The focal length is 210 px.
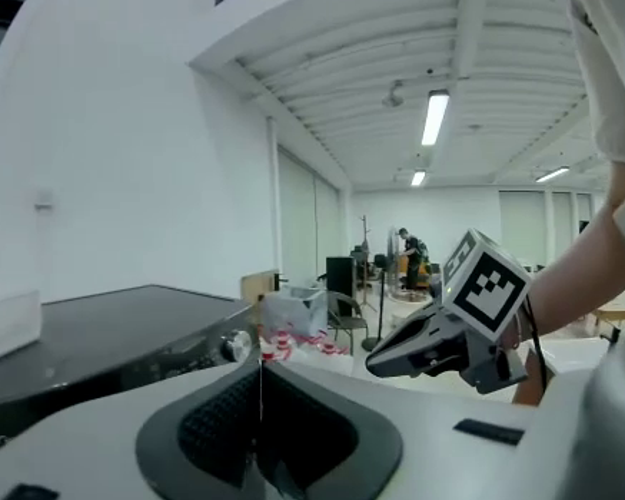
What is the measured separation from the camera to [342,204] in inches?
204.84

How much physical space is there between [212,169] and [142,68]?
0.82m

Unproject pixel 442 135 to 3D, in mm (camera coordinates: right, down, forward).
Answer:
(2121, -1762, 3114)

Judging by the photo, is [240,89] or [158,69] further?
[240,89]

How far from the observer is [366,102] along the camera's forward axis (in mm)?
2489

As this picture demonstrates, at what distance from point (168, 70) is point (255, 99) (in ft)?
3.21

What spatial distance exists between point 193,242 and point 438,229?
17.334ft

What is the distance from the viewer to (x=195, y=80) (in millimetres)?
1144

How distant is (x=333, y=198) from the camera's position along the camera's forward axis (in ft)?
15.71

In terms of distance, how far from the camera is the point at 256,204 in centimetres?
193.0

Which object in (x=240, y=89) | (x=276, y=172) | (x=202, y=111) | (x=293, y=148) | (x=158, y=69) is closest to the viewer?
(x=158, y=69)

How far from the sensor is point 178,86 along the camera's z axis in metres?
1.02

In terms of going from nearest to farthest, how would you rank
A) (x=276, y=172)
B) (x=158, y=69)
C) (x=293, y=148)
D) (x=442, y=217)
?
(x=158, y=69) → (x=276, y=172) → (x=293, y=148) → (x=442, y=217)

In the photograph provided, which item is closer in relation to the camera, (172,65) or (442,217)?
(172,65)

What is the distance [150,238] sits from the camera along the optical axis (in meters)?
0.97

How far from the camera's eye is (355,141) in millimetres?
3645

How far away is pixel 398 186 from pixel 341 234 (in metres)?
1.86

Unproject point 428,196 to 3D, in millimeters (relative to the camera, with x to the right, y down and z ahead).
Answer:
(2813, -1249, 5082)

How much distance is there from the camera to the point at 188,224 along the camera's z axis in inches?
47.81

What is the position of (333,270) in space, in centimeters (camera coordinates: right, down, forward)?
(30.3, 27.9, 306.1)

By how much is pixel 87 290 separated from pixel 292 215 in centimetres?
249.9

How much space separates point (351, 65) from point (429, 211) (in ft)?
13.47
